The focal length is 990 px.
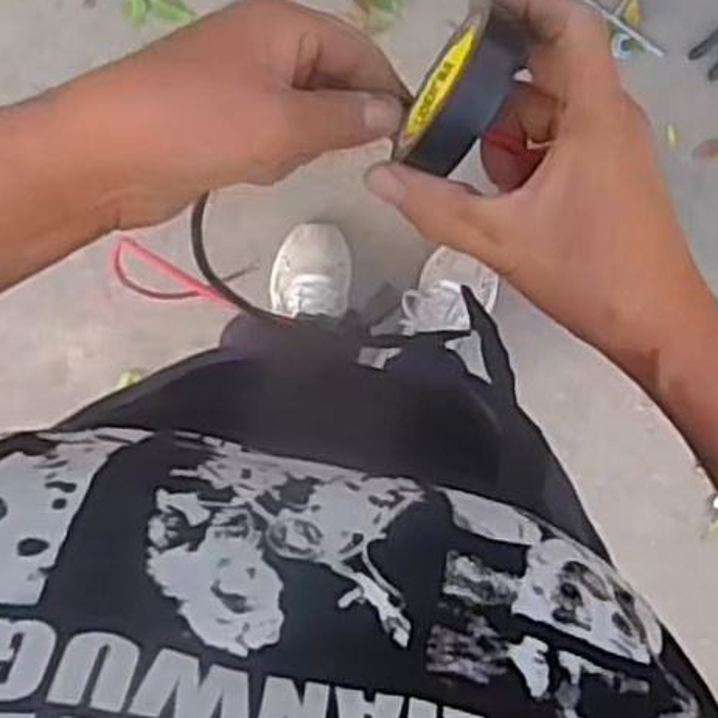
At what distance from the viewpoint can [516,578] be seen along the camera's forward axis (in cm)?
25.2

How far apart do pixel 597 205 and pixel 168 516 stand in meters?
0.167

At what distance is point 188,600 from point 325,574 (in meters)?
0.030

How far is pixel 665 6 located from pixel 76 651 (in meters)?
1.285

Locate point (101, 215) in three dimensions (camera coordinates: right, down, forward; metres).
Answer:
(-0.085, -0.050, 0.348)

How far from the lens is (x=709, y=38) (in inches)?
50.01

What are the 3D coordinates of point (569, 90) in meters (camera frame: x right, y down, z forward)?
(0.071, -0.090, 0.320)

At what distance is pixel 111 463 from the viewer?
255mm

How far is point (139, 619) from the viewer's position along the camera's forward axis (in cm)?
22.3

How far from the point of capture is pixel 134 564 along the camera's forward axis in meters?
0.232

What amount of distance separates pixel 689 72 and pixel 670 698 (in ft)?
3.945

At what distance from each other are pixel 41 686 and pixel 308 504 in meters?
0.072

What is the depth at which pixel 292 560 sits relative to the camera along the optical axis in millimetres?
242

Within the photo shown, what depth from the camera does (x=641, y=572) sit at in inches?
50.69

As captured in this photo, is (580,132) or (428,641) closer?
(428,641)

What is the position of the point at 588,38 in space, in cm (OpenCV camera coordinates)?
(7.6, -10.8, 31.5)

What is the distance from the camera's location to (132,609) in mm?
224

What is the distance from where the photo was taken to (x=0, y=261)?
13.54 inches

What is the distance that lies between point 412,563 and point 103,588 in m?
0.069
